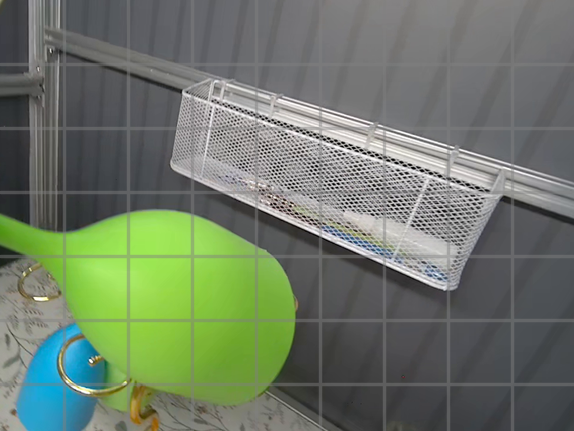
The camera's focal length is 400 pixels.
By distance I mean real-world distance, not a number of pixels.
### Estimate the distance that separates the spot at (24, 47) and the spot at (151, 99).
approximately 30.3 cm

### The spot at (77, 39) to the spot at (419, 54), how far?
approximately 60.2 cm

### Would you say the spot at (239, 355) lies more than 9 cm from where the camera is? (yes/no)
yes

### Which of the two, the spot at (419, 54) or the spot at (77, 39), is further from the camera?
the spot at (77, 39)

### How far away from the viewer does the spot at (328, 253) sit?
approximately 65.9 cm

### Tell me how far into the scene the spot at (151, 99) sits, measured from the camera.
approximately 70.0 cm

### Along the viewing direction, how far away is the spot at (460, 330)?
approximately 61.9 cm

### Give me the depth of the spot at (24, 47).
approximately 70.9 cm

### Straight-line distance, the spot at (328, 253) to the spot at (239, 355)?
approximately 49.4 cm

